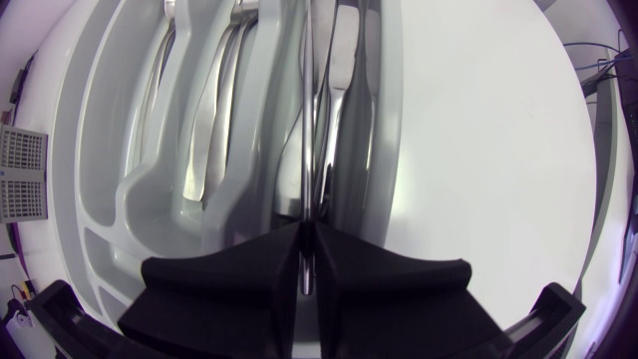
From the lens, the slim silver knife at (308, 130) is about 11.9 cm away.
The depth of the spot at pixel (495, 225) is 11.6 cm.
From the camera's viewpoint, the farther of the spot at pixel (457, 111) and the spot at pixel (387, 80) is the spot at pixel (457, 111).
distance from the slim silver knife at (308, 130) to the spot at pixel (382, 113) is roughly 5.0 cm
The distance from the camera to the spot at pixel (140, 253) is 8.9 cm.
The estimated depth of the spot at pixel (382, 113) from the camera is 7.6 cm.
The camera sees the spot at pixel (276, 39) at a depth of 11.1 cm.
